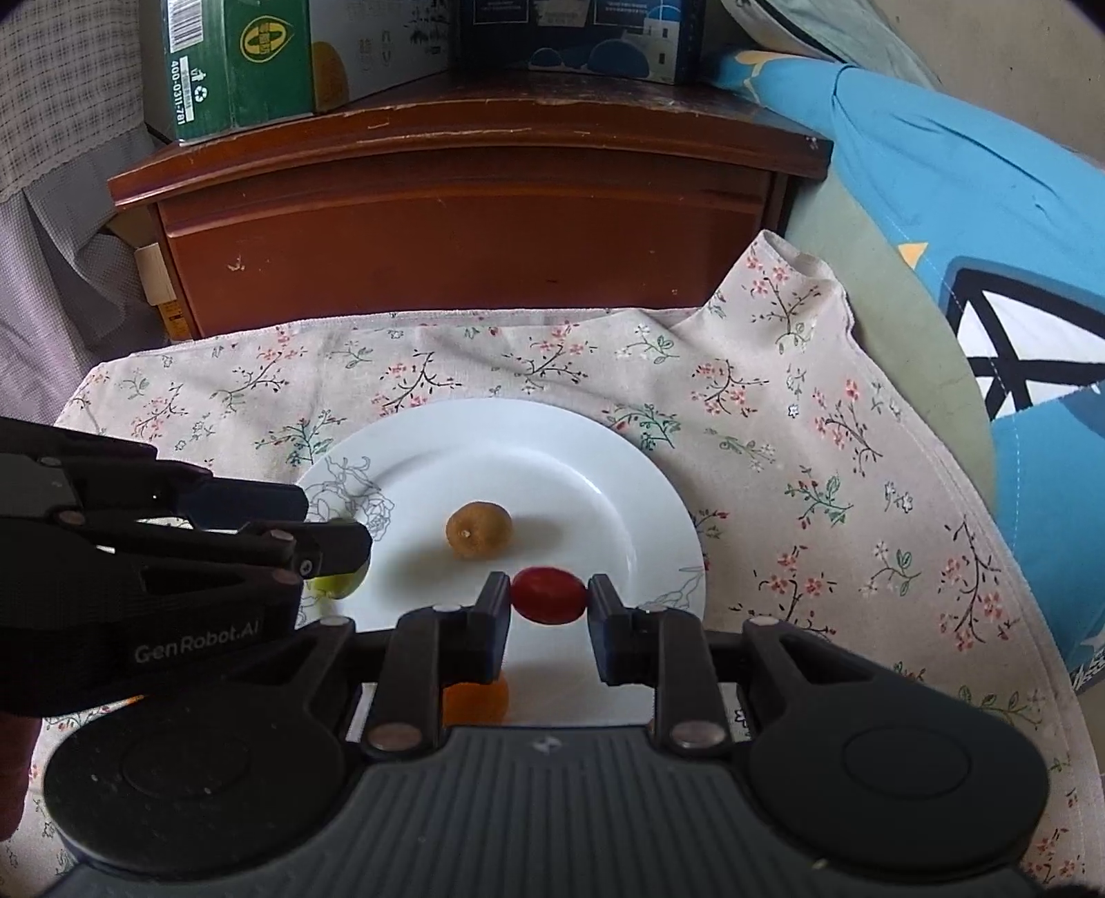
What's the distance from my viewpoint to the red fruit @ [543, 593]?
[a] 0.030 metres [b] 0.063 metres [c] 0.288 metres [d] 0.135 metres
[d] 0.135 metres
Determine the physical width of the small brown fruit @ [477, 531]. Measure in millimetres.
29 millimetres
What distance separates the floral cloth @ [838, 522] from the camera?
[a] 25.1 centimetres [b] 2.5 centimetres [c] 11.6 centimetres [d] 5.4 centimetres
[a] 25.1 centimetres
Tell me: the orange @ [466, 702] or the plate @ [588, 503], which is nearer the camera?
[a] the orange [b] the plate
[a] the orange
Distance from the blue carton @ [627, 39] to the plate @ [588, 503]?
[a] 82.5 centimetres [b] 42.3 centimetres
[b] 42.3 centimetres
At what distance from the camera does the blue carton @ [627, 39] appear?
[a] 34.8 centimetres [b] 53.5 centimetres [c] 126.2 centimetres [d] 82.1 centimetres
[a] 34.8 centimetres
